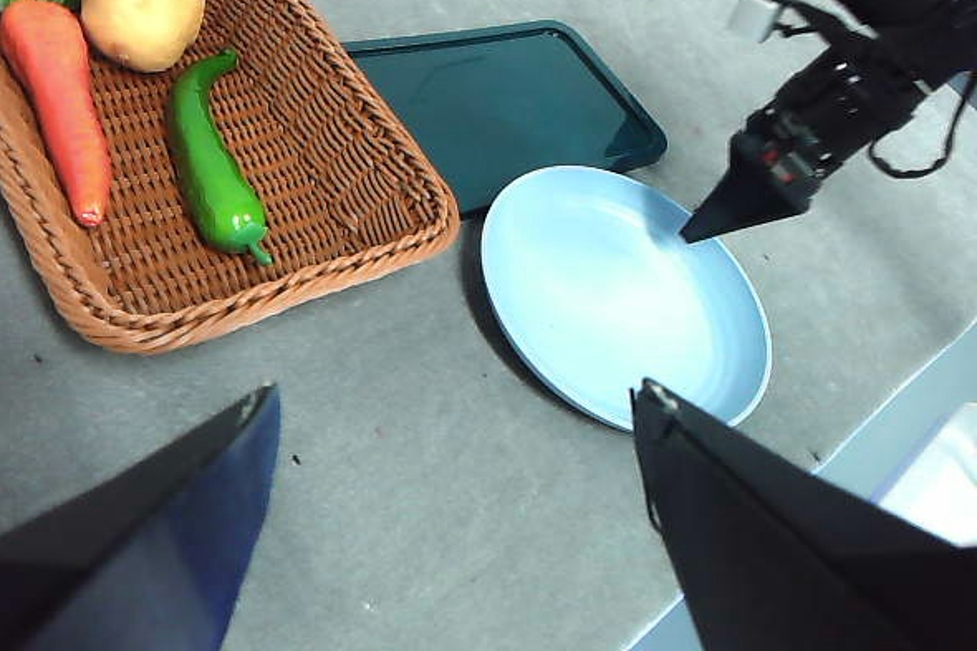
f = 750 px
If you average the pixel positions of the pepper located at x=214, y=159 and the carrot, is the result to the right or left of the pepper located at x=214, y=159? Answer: left
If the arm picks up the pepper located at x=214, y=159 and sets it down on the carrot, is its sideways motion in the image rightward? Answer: no
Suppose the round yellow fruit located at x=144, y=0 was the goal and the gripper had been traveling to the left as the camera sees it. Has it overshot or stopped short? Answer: stopped short
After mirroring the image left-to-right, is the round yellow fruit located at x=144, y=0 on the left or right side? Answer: right
